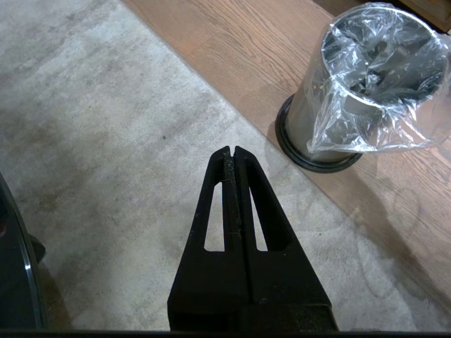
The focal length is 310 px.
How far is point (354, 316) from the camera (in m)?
0.67
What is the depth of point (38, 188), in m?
0.78
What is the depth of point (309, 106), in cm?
58.3
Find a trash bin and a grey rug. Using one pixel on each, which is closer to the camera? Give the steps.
Trash bin: at (376, 102), depth ≈ 45.9 cm
Grey rug: at (100, 122), depth ≈ 81.6 cm
Depths: 45.9 < 81.6
Closer: trash bin
